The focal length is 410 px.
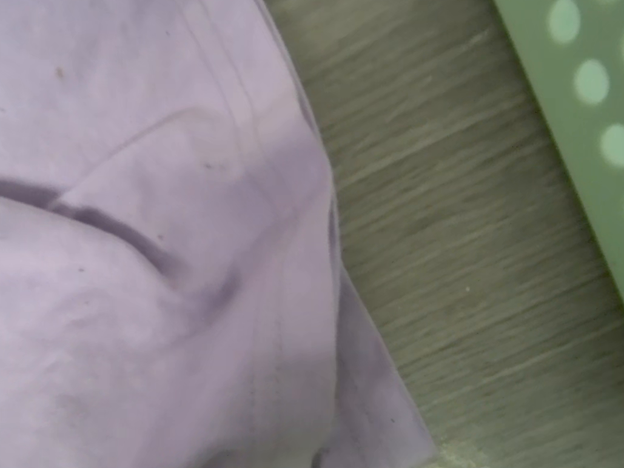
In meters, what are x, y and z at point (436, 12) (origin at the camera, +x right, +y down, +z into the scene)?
(0.034, -0.058, 0.128)

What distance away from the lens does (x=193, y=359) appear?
0.376 ft

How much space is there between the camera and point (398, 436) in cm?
11.8

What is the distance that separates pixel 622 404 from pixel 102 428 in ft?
0.479

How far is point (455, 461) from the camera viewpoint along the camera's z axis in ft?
0.387

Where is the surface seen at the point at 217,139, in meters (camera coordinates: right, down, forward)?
(-0.029, -0.026, 0.122)

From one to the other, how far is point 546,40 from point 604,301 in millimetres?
65

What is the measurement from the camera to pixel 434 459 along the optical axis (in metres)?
0.118

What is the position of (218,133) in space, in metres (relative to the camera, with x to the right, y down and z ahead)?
(-0.029, -0.028, 0.122)

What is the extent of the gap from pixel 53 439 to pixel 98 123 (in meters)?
0.092

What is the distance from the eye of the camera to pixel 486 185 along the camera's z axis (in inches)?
4.89

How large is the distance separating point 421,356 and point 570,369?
39mm

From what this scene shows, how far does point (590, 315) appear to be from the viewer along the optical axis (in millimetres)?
122

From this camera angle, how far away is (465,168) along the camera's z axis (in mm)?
124

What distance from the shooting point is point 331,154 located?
124 mm

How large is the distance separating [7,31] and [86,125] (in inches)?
1.49

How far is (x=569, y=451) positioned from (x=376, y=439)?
0.051m

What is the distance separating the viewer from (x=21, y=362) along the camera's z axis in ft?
0.357
